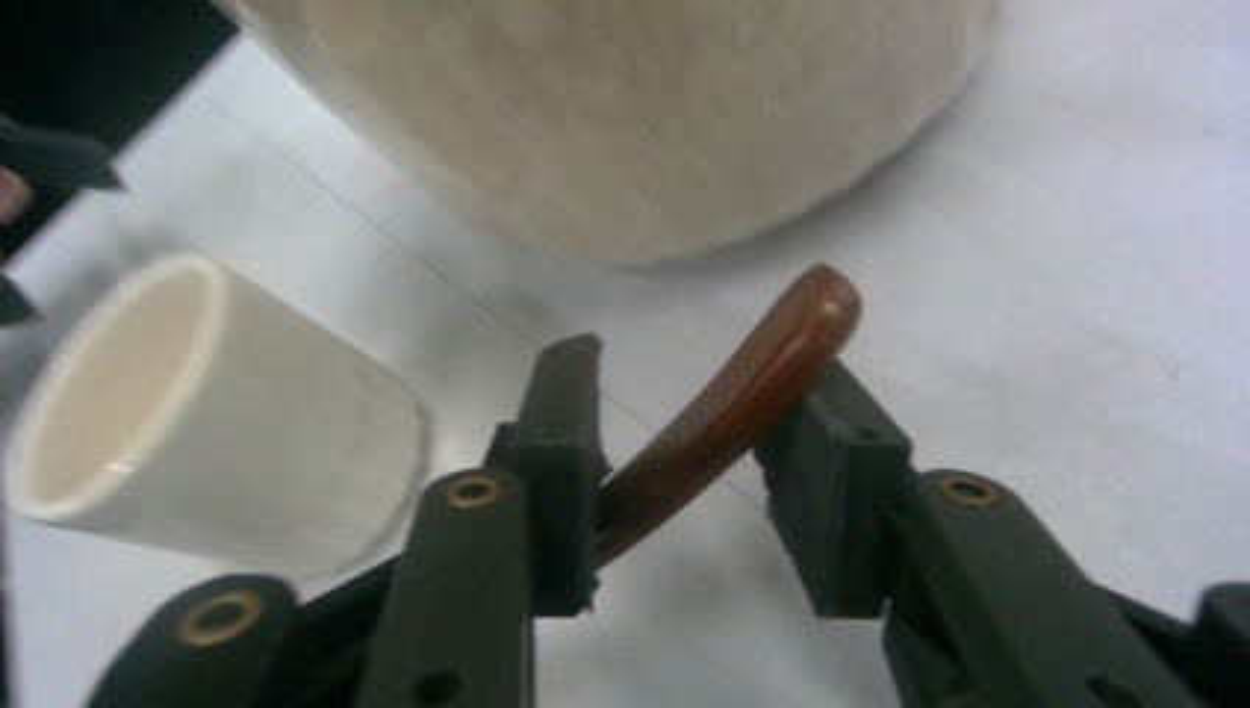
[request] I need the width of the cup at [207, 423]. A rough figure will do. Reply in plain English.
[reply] My estimate is 60 mm.
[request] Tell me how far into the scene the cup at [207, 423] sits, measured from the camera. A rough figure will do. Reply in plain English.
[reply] Looks like 125 mm.
